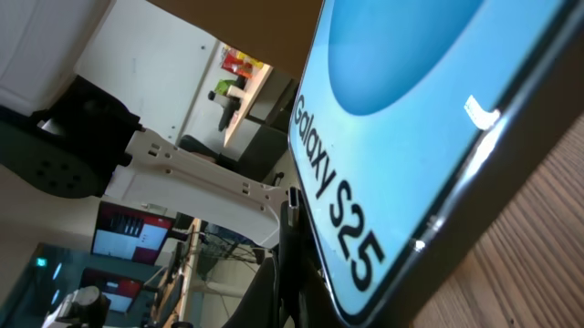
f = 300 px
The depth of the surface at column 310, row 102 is 7.5 cm.
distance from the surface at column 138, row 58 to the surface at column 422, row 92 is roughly 280.4 cm
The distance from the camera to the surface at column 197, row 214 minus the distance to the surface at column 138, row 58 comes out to -208.2 cm.
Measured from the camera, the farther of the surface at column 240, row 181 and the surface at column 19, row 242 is the surface at column 19, row 242.
